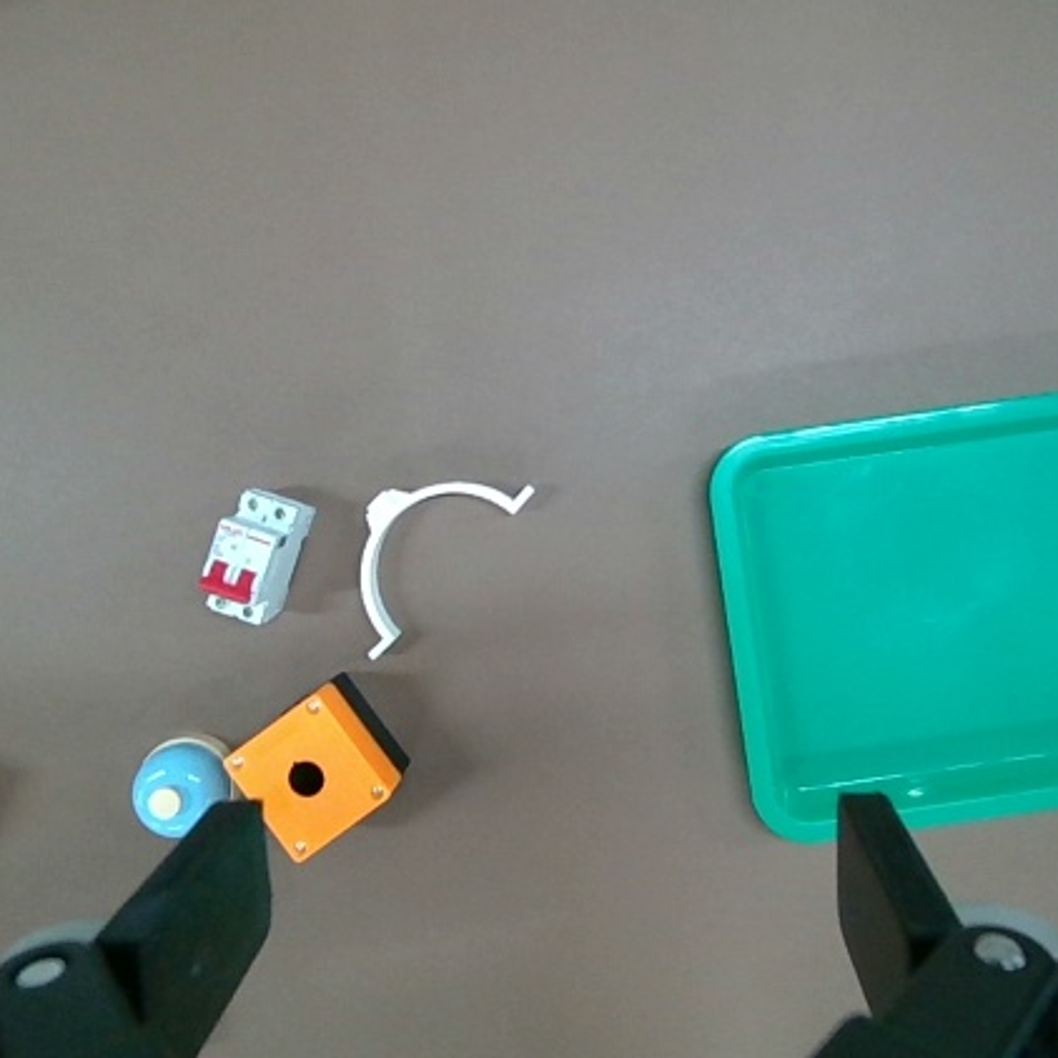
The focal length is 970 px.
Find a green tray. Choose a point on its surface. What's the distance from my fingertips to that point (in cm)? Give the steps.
Where the fingertips would meet: pixel (554, 813), depth ≈ 16.4 cm
Green tray: pixel (989, 612), depth ≈ 64.1 cm
Ahead = object depth − fingertip depth = 64.1 − 16.4 = 47.7 cm
Right of the fingertips ≈ 25.7 cm
Down from the fingertips ≈ 4.1 cm
Distance = √(ahead² + right² + down²) = √(47.7² + 25.7² + 4.1²) = 54.3 cm
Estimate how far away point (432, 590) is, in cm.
64.5
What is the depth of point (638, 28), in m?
0.64
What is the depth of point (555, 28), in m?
0.64
